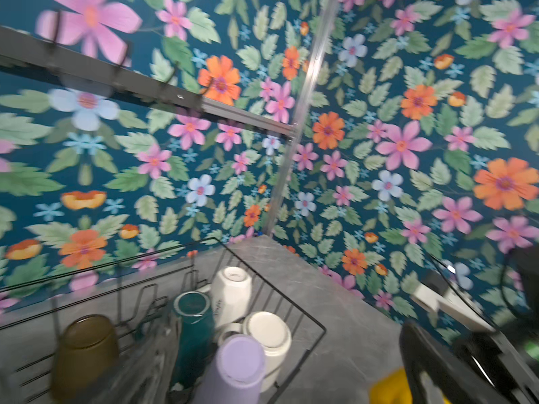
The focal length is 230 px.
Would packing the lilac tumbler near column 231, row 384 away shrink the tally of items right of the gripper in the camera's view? no
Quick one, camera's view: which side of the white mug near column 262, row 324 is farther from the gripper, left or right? left
